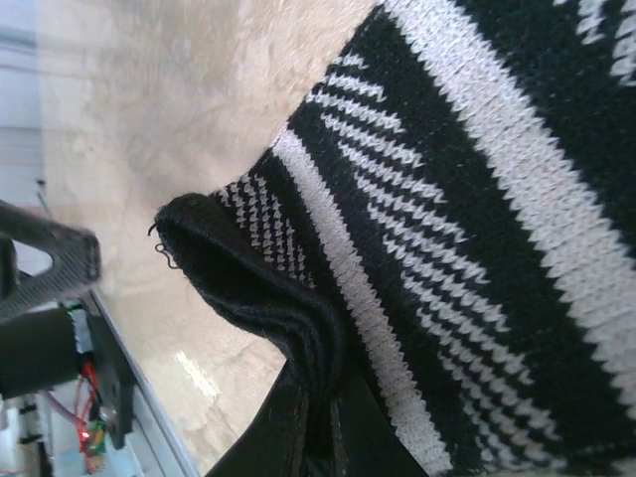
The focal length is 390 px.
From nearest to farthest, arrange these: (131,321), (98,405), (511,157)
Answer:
(511,157), (131,321), (98,405)

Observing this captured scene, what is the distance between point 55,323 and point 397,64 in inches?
13.32

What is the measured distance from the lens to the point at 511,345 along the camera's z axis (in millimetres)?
61

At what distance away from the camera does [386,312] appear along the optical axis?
0.261ft

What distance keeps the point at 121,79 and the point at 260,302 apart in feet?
0.643

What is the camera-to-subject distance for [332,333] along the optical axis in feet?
0.255

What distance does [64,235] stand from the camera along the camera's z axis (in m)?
0.121

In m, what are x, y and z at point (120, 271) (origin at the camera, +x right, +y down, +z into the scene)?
(-0.131, 0.024, 0.262)

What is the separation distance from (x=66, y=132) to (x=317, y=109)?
35.8 centimetres

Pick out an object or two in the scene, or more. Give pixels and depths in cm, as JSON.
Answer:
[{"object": "striped sock", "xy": [477, 199], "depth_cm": 6.3}]

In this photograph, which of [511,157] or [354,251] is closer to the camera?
[511,157]

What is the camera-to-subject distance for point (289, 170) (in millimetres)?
99

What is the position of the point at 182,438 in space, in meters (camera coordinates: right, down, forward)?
(-0.070, 0.106, 0.203)

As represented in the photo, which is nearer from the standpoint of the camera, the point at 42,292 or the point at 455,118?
the point at 455,118

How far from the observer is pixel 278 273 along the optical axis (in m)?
0.090

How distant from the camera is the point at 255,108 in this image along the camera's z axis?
124 mm

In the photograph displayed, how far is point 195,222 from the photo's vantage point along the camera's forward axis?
0.101 metres

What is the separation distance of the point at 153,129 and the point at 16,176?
45.1 cm
